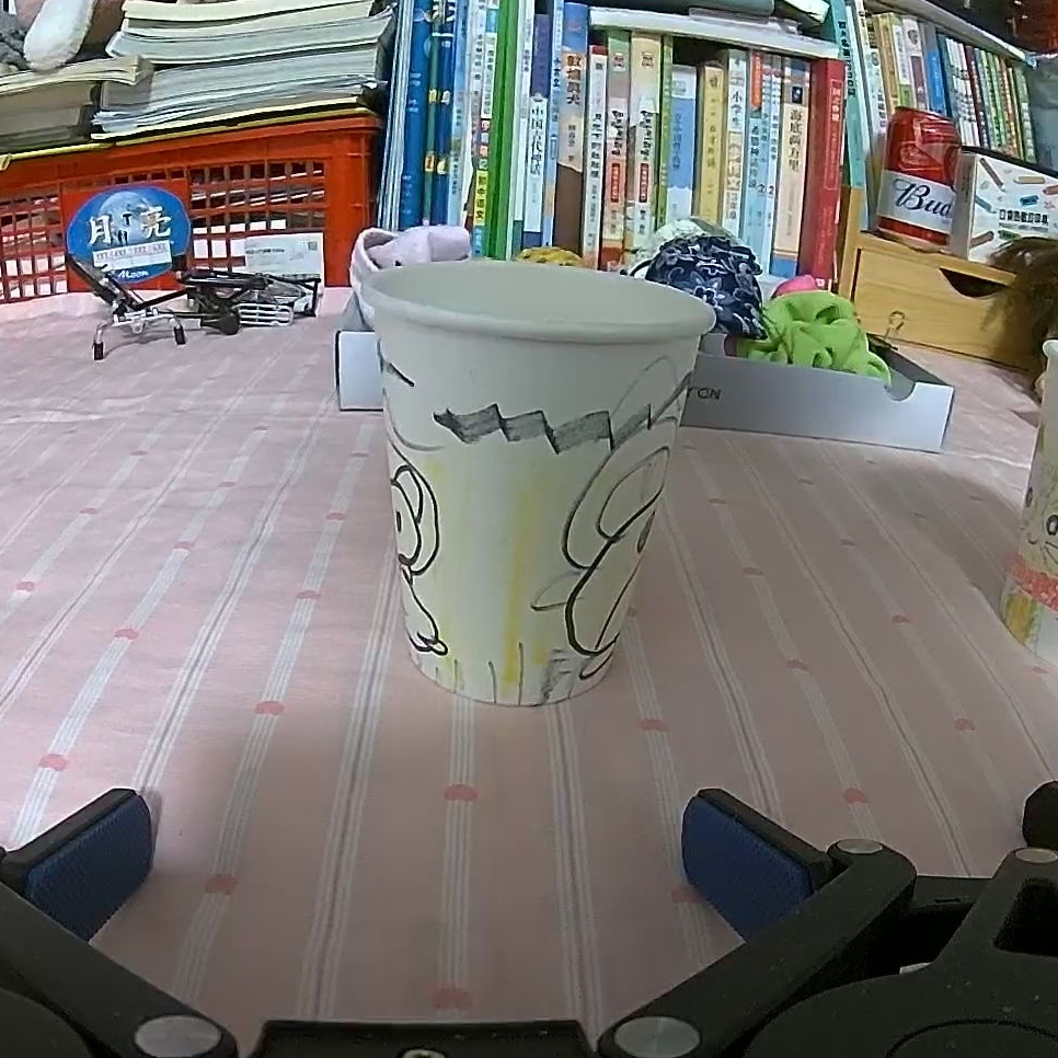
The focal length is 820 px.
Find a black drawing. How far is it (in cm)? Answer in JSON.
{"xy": [568, 432], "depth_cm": 14.9}
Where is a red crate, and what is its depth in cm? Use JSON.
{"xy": [282, 145], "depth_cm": 51.6}
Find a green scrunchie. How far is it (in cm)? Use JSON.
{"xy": [817, 330], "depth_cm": 34.3}
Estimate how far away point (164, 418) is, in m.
0.352
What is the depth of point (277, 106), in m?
0.485
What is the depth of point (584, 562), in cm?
16.9
